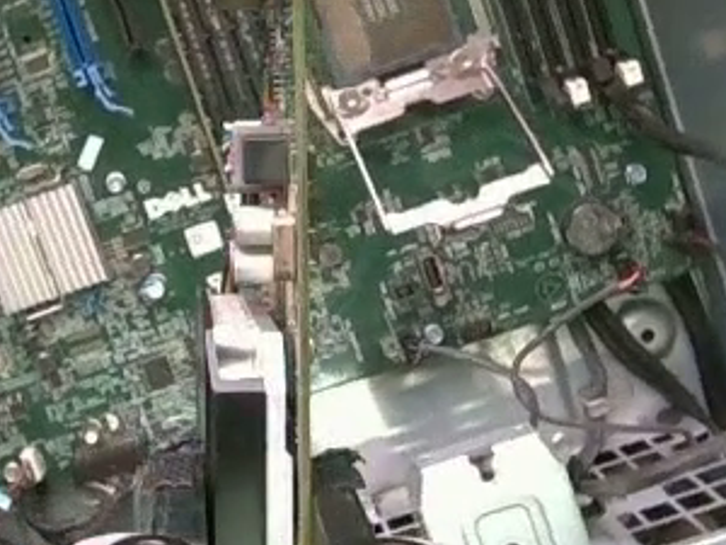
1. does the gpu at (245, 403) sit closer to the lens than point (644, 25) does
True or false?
true
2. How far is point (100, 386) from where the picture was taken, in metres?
Close to 0.382 metres.
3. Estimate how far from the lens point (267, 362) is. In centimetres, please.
Approximately 13.9 centimetres.
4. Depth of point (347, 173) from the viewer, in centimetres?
Close to 37.8 centimetres.
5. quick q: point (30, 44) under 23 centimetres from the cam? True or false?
false
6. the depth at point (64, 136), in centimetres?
I'd say 36.3 centimetres.
